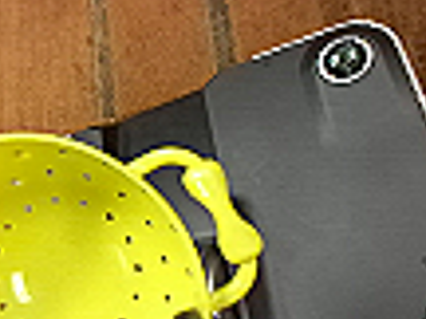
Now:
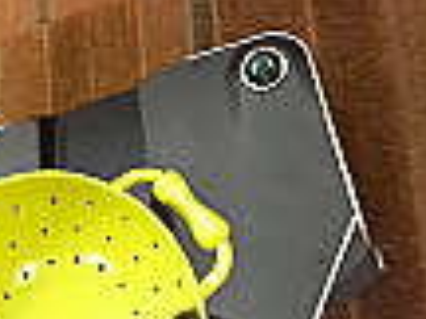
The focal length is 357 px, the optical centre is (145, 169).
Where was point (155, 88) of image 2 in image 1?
[222, 88]
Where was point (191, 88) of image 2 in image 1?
[263, 85]
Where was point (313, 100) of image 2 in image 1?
[407, 89]
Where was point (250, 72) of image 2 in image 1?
[329, 65]
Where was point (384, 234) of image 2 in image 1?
out of view
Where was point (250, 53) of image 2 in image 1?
[329, 44]
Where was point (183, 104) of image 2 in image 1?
[255, 102]
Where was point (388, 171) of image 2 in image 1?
out of view
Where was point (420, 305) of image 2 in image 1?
out of view
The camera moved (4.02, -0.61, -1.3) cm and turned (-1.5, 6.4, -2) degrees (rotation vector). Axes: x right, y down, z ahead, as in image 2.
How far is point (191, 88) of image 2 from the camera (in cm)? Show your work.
Same point in image 1: (263, 85)
Lens distortion: small
With the camera's turn undone = (263, 85) rotated by (1.5, -6.4, 2) degrees = (224, 81)
Parallax in x = 224 − 191 = 33 px
Pixels from centre = 224 − 145 = 79 px
Depth = (focal length × move right − pixels from centre × move ahead) / parallax = (357 × 4.02 − 79 × (-1.3)) / 33 = (1435.14 − (-102.7)) / 33 = 1537.84 / 33 = 46.6 cm
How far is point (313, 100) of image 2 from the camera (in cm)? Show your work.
Same point in image 1: (407, 89)
Lens distortion: small
With the camera's turn undone = (407, 89) rotated by (1.5, -6.4, 2) degrees = (354, 93)
Parallax in x = 354 − 313 = 41 px
Pixels from centre = 354 − 145 = 209 px
Depth = (focal length × move right − pixels from centre × move ahead) / parallax = (357 × 4.02 − 209 × (-1.3)) / 41 = (1435.14 − (-271.7)) / 41 = 1706.84 / 41 = 41.6 cm
